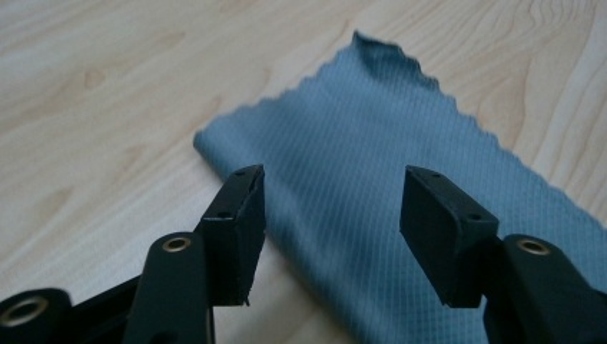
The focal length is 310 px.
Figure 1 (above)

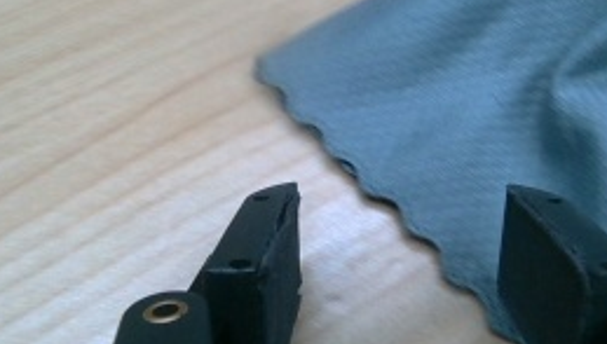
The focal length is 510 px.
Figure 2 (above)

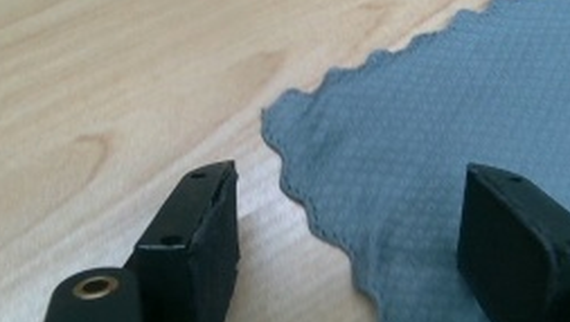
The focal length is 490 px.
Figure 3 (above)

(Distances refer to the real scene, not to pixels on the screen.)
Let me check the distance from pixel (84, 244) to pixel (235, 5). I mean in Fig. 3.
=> 0.078 meters.
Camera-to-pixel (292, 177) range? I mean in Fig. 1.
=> 0.139 meters.
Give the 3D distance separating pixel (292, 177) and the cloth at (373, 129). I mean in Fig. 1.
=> 0.050 meters.
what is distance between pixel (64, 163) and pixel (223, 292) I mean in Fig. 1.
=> 0.127 meters.
